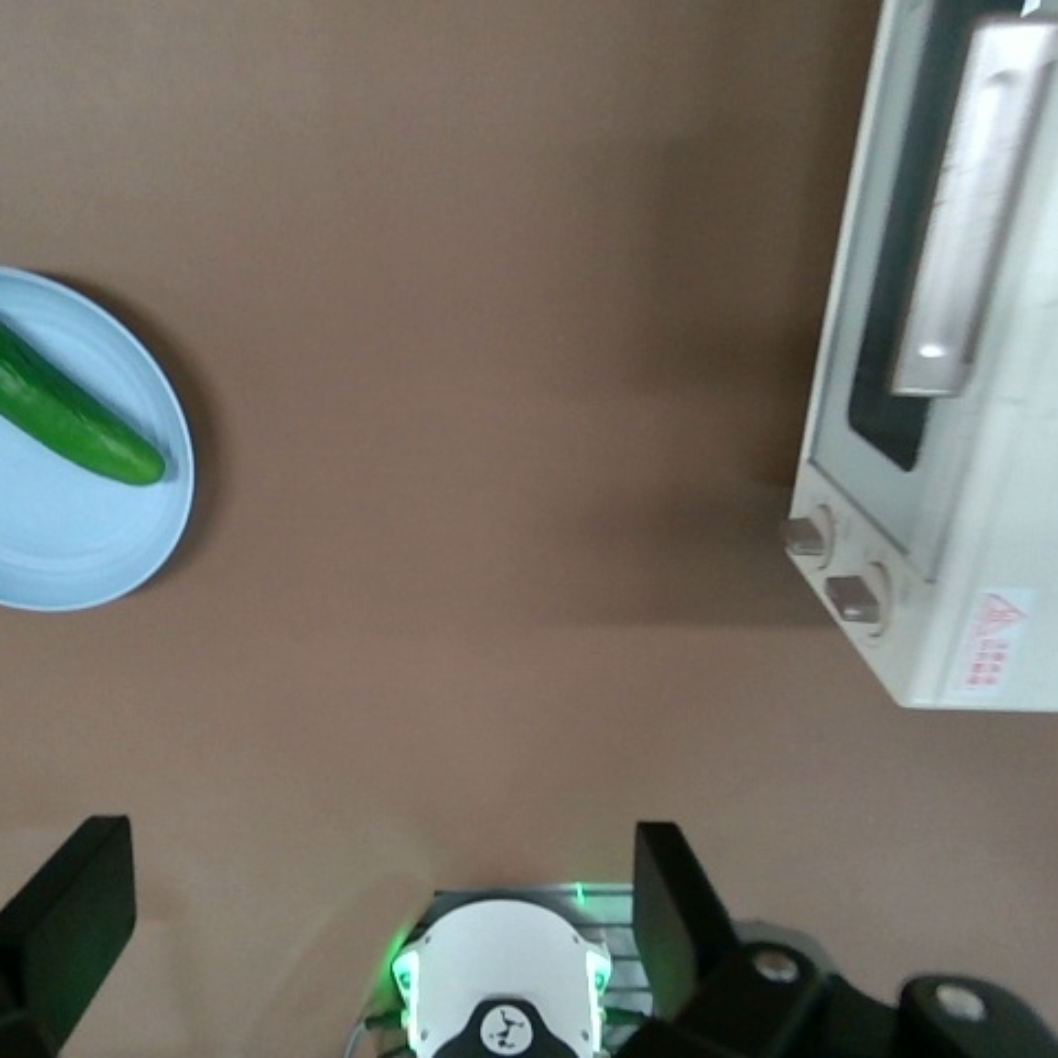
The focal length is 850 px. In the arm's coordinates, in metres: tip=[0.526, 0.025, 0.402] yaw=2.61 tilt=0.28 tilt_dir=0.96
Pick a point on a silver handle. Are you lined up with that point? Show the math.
Silver handle: pixel (1012, 49)
Going straight down, the gripper lands at: (451, 360)
Gap right in the picture ~ 0.201 m
Gap up in the picture ~ 0.144 m
Picture right, in the arm's axes = (cos(yaw), sin(yaw)) = (cos(2.61), sin(2.61)) = (-0.862, 0.507)
Picture up, in the arm's axes = (-sin(yaw), cos(yaw)) = (-0.507, -0.862)
Move = gap right * picture right + gap up * picture up = 0.201 * (-0.862, 0.507) + 0.144 * (-0.507, -0.862) = (-0.246, -0.022) m
New position = tip + move = (0.526, 0.025) + (-0.246, -0.022) = (0.280, 0.003) m
Distance to move = sqrt((-0.246)**2 + (-0.022)**2) = 0.247 m
Lined up (within 0.02 m)? 0.247 >= 0.02, so no
